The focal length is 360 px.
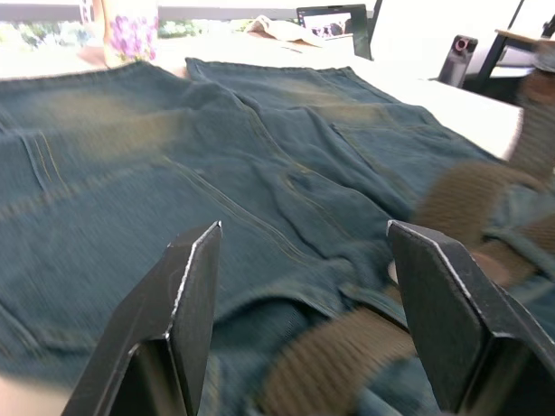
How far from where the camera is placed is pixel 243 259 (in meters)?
0.21

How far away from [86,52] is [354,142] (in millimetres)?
361

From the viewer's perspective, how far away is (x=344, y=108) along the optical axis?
1.434ft

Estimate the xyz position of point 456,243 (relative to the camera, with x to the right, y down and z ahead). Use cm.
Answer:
(3.9, 0.8, 7.7)

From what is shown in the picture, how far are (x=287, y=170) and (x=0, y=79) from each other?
0.30 metres

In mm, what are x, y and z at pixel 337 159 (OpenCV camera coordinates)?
(54, -44, 321)

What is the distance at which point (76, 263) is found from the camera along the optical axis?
0.613 feet

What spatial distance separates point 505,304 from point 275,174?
23.2 centimetres

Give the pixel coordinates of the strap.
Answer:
(340,365)

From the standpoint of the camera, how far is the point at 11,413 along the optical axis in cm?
13.1

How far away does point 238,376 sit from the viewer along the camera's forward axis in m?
0.14

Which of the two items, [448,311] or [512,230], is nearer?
[448,311]

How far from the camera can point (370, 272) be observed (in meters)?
0.20

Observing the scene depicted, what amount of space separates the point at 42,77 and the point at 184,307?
41.0cm

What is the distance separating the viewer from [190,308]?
67 mm

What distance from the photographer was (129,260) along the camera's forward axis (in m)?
0.20

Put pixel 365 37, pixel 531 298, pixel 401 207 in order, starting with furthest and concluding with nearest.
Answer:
pixel 365 37, pixel 401 207, pixel 531 298

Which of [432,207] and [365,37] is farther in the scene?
[365,37]
